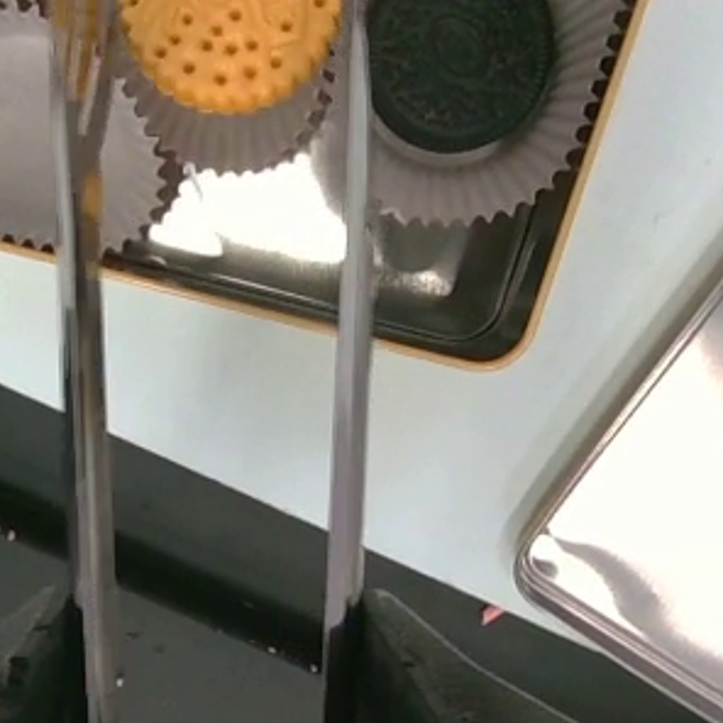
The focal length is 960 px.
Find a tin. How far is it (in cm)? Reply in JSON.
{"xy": [506, 348], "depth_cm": 21.4}
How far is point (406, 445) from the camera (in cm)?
27.1
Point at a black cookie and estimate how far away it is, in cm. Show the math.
Location: (457, 13)
Edges: (372, 53), (554, 40)
Size in pixels = sqrt((554 - 372)**2 + (53 - 40)**2) = 182 px
Real size ~ 4.2 cm
Distance = focal length * real size / size in pixels = 960 * 4.2 / 182 = 22.2 cm
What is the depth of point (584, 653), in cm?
28.6
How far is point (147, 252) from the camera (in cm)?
25.4
